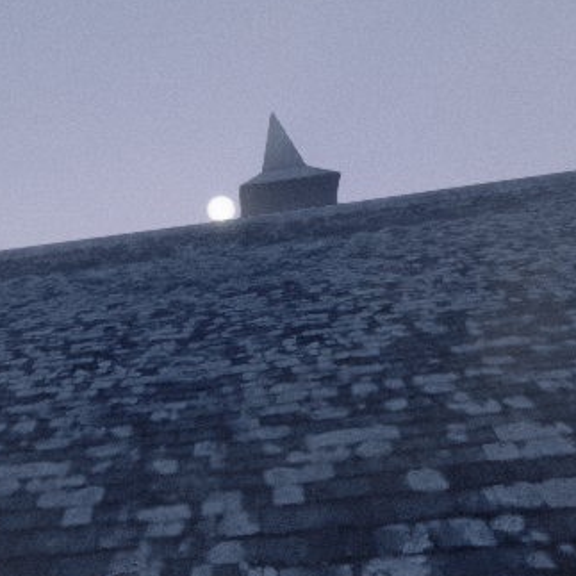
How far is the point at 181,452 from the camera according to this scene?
6025 millimetres

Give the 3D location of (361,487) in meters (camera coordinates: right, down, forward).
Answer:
(0.62, 1.80, 5.41)

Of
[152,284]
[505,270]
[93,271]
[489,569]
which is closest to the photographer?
[489,569]

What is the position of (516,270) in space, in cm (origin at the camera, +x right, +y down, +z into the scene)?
(338, -29, 927)

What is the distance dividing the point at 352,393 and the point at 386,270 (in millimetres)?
3544

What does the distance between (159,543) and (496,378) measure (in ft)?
13.2

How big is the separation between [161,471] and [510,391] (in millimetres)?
3773

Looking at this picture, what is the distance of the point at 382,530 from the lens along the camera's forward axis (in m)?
4.99

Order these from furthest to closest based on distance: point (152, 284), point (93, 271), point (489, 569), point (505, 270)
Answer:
point (93, 271) > point (152, 284) > point (505, 270) > point (489, 569)

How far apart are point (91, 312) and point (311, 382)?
14.4 feet

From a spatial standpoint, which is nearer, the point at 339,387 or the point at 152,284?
the point at 339,387

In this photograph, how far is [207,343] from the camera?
8.14m

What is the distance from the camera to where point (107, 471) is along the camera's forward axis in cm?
579

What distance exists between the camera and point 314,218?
40.5ft

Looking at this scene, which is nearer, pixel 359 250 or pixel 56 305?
pixel 56 305

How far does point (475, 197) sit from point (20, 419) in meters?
9.85

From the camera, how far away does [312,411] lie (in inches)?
256

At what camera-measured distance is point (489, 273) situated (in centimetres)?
925

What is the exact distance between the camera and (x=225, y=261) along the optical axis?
11.1m

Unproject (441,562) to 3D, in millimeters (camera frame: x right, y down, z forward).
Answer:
(1127, 2095, 4689)

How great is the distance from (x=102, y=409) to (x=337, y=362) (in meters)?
2.97

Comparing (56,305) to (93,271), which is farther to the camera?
(93,271)

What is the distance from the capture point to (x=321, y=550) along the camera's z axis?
4829mm
